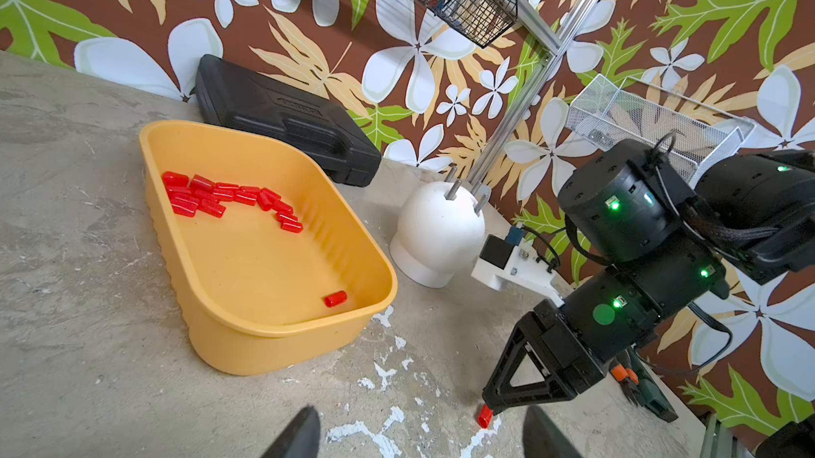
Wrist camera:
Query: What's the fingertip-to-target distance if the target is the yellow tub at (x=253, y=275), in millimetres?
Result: Approx. 262 millimetres
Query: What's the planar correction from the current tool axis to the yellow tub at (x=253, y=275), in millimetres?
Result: Left: 158 millimetres / down: 77 millimetres
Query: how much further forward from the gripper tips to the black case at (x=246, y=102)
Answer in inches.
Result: Approx. 15.1 inches
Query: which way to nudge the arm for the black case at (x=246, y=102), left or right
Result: Left
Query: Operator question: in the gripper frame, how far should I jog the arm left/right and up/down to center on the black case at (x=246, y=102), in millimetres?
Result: Left: 225 millimetres / up: 42 millimetres
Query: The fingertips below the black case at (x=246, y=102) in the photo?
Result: Yes
